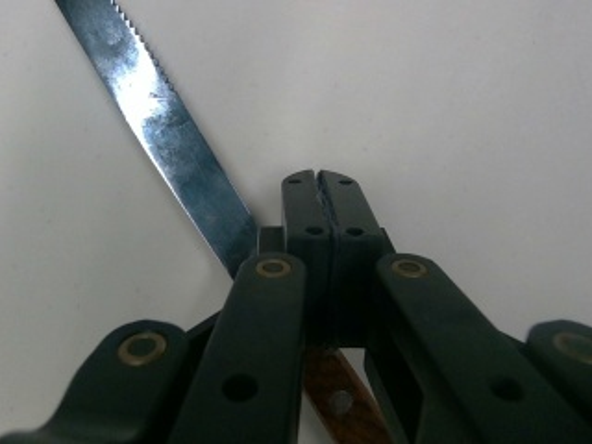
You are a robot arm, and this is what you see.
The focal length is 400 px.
### quick q: the spot at pixel 97,135 under 0.19 m from the cam? Yes or no?
yes

### Tell which is farther away: the spot at pixel 234,320 or the serrated blade near 154,111.
the serrated blade near 154,111

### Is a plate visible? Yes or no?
no

